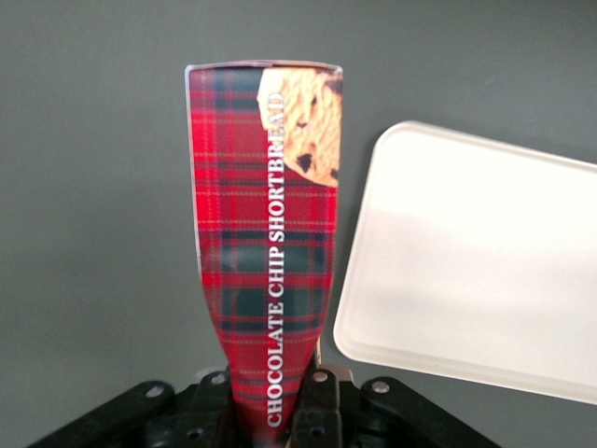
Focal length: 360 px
Input: please estimate depth for point x=442, y=197
Report lengths in inches. Number only.
Output: 14.8
Input: Point to any box.
Output: x=266, y=234
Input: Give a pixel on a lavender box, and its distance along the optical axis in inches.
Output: Lavender box not found.
Input: Point x=118, y=97: less than 30 in from camera?
Output: Yes.
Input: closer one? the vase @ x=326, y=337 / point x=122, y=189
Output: Can't see any vase.
